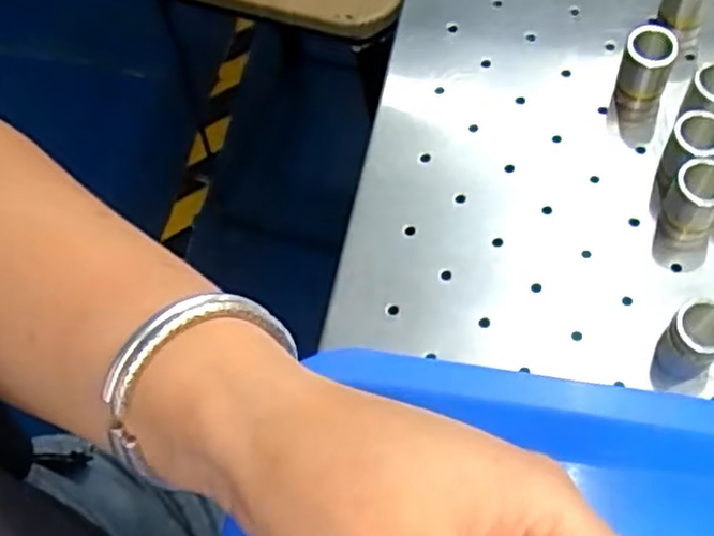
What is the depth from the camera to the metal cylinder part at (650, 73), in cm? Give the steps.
Edge pixels: (659, 24), (630, 112)
True span across the view ≈ 4.3 cm
Span in the image = √((659 − 630)² + (112 − 24)²) = 93 px
Focal length ≈ 740 px
Depth = focal length × true span ÷ span in the image = 740 × 4.3 ÷ 93 = 34.2 cm
